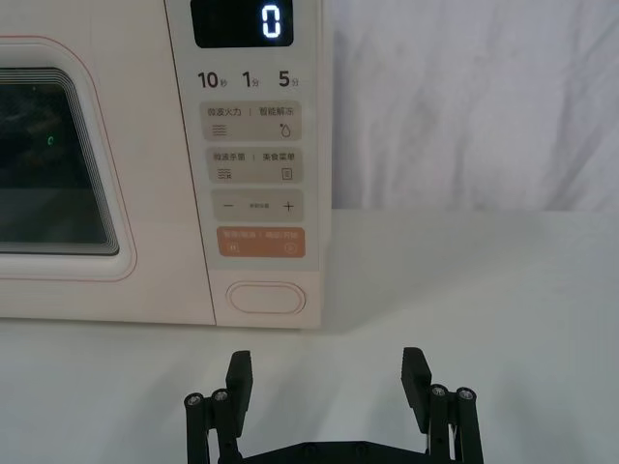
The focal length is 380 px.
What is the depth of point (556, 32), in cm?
47.9
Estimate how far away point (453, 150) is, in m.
0.550
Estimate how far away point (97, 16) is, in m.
0.199
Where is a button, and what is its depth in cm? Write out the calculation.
Position in the image: (248, 297)
Edge pixels: (226, 297), (305, 299)
Size in the image = √((305 − 226)² + (299 − 297)²) = 79 px
True size ≈ 5.7 cm
Distance from the camera = focal length × true size / size in the image = 380 × 5.7 / 79 = 27.4 cm
